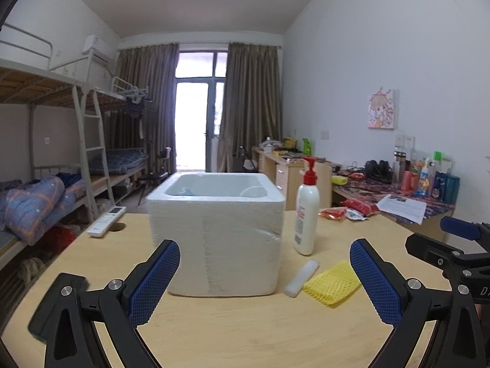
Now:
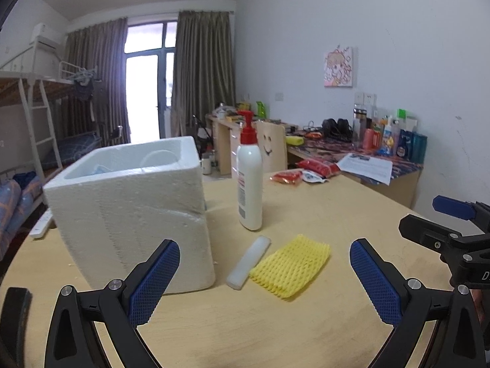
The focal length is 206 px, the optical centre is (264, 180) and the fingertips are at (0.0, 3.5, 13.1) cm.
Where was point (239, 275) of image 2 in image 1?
[295, 286]
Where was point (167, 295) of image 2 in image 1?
[234, 297]
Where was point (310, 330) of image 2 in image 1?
[348, 330]
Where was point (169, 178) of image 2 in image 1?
[263, 207]
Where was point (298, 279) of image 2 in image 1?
[341, 291]
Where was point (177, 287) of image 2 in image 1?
[245, 291]
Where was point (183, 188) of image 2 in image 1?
[272, 215]
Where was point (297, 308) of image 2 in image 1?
[338, 313]
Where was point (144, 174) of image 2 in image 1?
[247, 202]
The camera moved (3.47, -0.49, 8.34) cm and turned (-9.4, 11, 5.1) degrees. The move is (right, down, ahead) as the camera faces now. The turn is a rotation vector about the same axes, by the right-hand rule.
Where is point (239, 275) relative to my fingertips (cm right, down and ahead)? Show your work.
In image 1: (295, 286)
Lens distortion: too large to triangulate
Depth by eye: about 24.2 cm
Right of the camera: about -3.3 cm
Down from the camera: about 12.2 cm
Offset = (right, down, depth) - fingertips = (-3.3, 12.2, 24.2) - (0.0, 3.5, 13.1) = (-3.3, 8.7, 11.1) cm
Would the fingertips close on that exact spot? no
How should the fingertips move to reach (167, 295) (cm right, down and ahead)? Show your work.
In image 1: (234, 297)
Lens distortion: too large to triangulate
Depth by eye: about 20.7 cm
Right of the camera: about -12.3 cm
Down from the camera: about 14.4 cm
Offset = (right, down, depth) - fingertips = (-12.3, 14.4, 20.7) - (0.0, 3.5, 13.1) = (-12.3, 10.9, 7.6) cm
Would the fingertips close on that exact spot? no
